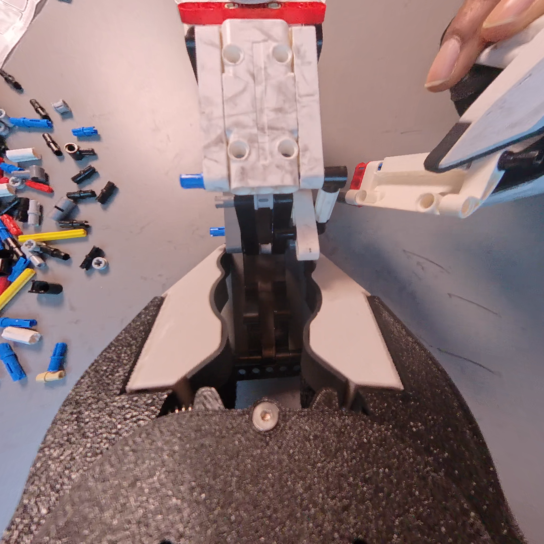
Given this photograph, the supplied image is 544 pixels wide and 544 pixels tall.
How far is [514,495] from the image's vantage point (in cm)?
13.6

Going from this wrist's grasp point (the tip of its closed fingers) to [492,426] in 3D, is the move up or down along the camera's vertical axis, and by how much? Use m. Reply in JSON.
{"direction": "down", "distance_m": 0.111}

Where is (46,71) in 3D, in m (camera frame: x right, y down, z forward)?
(-0.166, -0.148, 0.168)

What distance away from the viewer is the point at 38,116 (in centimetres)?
16.3

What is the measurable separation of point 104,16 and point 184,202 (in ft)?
0.545

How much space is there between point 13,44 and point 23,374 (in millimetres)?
235

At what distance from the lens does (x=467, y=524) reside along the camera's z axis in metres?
0.038

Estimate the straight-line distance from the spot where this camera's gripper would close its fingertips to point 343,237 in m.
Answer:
0.051

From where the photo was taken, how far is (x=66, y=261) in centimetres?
14.8

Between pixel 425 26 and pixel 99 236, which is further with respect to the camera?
pixel 425 26

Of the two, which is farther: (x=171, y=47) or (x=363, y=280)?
(x=171, y=47)

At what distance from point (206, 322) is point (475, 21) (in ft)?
0.493

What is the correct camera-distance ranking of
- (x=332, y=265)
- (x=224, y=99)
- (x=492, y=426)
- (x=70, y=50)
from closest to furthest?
(x=224, y=99) → (x=332, y=265) → (x=492, y=426) → (x=70, y=50)

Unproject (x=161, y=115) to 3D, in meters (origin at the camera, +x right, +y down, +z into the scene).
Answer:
(-0.081, -0.114, 0.167)

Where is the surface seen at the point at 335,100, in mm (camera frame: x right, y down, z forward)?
(48, -131, 174)

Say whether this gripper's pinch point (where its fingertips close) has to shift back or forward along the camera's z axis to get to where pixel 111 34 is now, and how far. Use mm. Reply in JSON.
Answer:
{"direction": "forward", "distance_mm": 22}

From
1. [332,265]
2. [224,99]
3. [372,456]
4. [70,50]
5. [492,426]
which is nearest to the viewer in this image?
[372,456]

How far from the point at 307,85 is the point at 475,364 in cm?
18.5

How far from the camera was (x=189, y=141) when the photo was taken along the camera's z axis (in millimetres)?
165

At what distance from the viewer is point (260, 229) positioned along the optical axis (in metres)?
0.105

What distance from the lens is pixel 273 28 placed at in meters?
0.076

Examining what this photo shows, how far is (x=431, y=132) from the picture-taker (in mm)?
173

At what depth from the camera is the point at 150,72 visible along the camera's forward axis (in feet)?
0.563

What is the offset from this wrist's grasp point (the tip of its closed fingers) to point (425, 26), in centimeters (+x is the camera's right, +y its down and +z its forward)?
(12.6, -18.6, 3.4)

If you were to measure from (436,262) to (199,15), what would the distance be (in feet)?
0.586

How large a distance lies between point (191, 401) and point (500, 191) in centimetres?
12.3

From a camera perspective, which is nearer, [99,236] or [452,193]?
[452,193]
